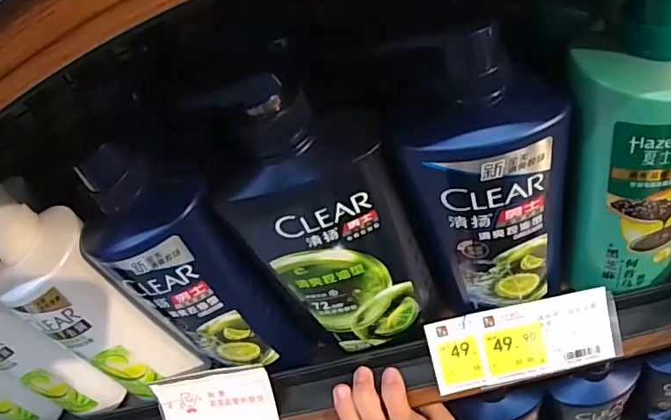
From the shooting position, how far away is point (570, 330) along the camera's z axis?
31.5 cm

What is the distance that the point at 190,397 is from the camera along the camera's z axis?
1.235ft

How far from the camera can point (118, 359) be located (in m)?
0.351

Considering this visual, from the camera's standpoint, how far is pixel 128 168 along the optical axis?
262 mm

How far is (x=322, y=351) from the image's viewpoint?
0.391 metres

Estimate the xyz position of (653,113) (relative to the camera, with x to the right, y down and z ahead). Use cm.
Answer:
(13.9, -5.0, 21.0)

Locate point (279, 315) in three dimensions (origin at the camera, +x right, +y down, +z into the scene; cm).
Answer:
(-3.8, 6.7, 34.9)

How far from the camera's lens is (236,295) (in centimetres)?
31.8

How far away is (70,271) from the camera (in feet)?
0.962

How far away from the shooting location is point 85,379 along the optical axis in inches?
15.89

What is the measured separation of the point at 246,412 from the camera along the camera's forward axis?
36.7 centimetres
